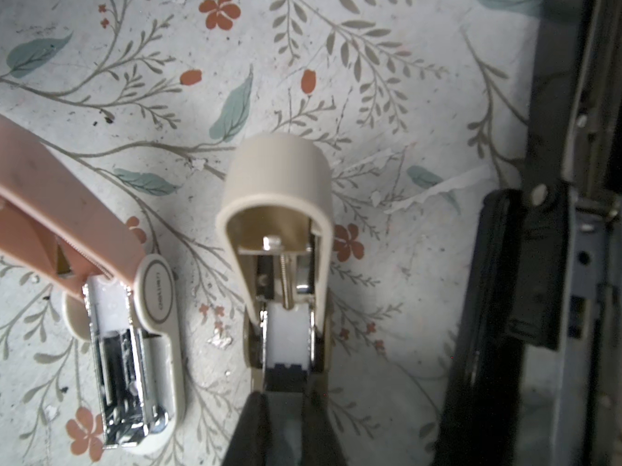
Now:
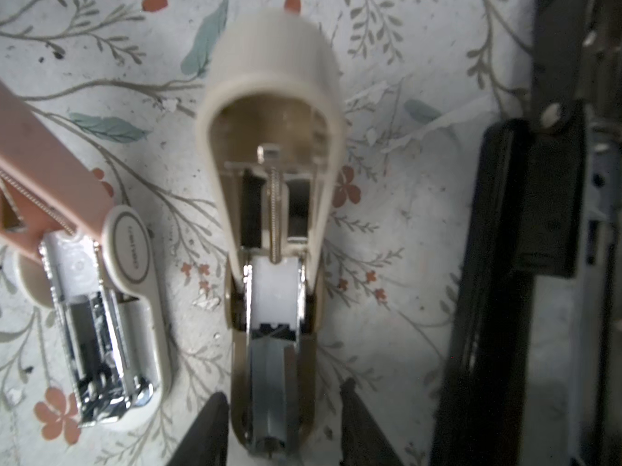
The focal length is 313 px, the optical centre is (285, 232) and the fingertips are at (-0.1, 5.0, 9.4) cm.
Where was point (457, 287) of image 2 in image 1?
[454, 344]
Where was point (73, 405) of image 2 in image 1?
[99, 425]
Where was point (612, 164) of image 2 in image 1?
[598, 242]
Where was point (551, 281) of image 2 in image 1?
[539, 350]
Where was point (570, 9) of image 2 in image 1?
[560, 94]
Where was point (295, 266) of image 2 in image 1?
[306, 312]
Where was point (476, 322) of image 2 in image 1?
[468, 383]
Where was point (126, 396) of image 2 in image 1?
[145, 423]
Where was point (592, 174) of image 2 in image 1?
[576, 252]
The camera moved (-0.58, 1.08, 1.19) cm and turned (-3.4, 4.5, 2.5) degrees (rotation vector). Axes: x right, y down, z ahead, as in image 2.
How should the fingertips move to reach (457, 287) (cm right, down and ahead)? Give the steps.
Match in image 1: (454, 344)
Lens distortion: small
Without the rotation = (454, 344) rotated by (3.4, -4.5, -2.5) degrees = (425, 313)
Disparity in x = 425 - 457 = -32 px
Pixels from centre = 425 - 285 = 140 px
Depth = (focal length * move right - pixels from centre * move ahead) / disparity = (313 * (-0.58) - 140 * 1.19) / (-32) = (-181.54 - 166.6) / (-32) = -348.14 / (-32) = 10.9 cm
Right of the camera = (x - centre x) * depth / focal length = (457 - 285) * 10.9 / 313 = 6.0 cm
Down from the camera = (y - centre y) * depth / focal length = (287 - 232) * 10.9 / 313 = 1.9 cm
From the fingertips = (right, down, depth) - fingertips = (6.0, 1.9, 10.9) - (-0.1, 5.0, 9.4) = (6.1, -3.1, 1.5) cm
Between the fingers? no
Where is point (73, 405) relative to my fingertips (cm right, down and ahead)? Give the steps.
Match in image 1: (99, 425)
Lens distortion: small, but non-square pixels can throw off triangulation
Estimated depth ≈ 10.9 cm
Right of the camera ≈ -7.4 cm
Down from the camera ≈ 5.6 cm
From the fingertips = (right, down, depth) - fingertips = (-7.4, 5.6, 10.9) - (-0.1, 5.0, 9.4) = (-7.3, 0.6, 1.5) cm
Between the fingers? no
